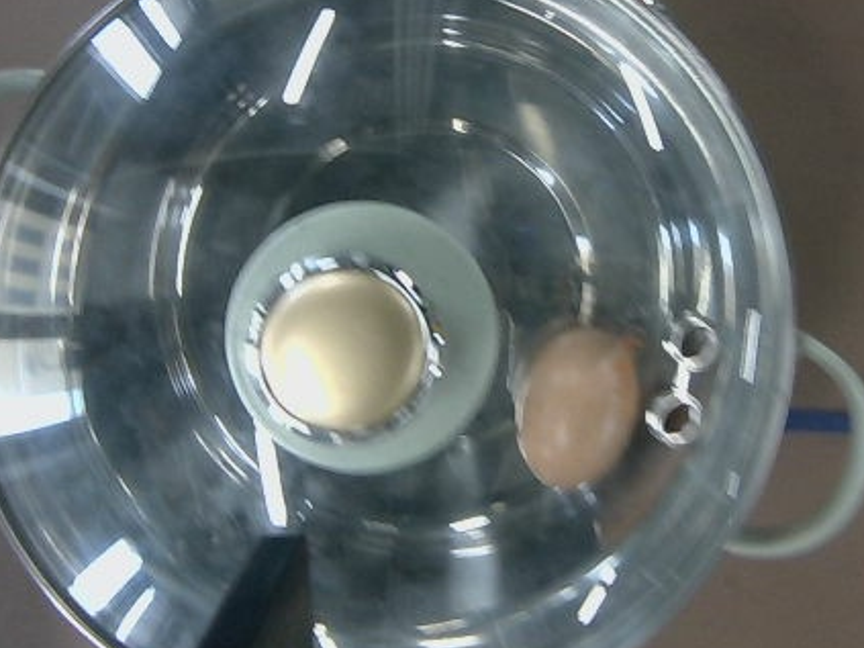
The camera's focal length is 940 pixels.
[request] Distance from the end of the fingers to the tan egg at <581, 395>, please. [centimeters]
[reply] I'd put it at 13.8 centimeters.
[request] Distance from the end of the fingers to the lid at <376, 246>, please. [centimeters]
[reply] I'd put it at 9.8 centimeters.
